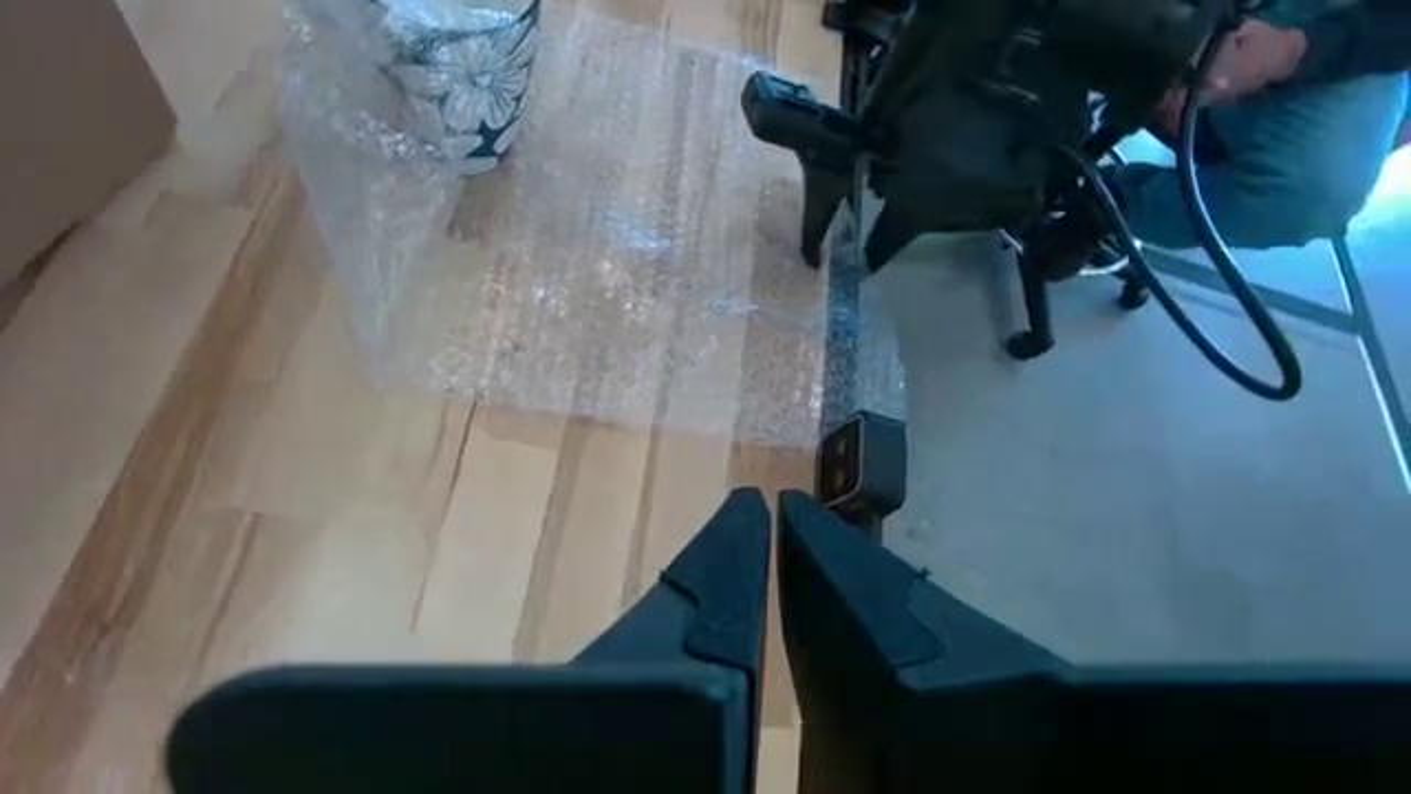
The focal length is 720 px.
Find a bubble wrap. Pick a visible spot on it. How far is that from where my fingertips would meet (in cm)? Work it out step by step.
Where the fingertips would meet: at (777, 528), depth ≈ 11.0 cm
Bubble wrap: at (580, 285), depth ≈ 40.5 cm
Forward = object depth - fingertip depth = 40.5 - 11.0 = 29.5 cm
Right of the fingertips ≈ -8.4 cm
Down from the fingertips ≈ -8.6 cm
Distance = sqrt(forward^2 + right^2 + down^2) = sqrt(29.5^2 + (-8.4)^2 + (-8.6)^2) = 31.9 cm
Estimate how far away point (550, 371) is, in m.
0.379
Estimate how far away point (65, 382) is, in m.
0.310
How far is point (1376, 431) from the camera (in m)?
1.753
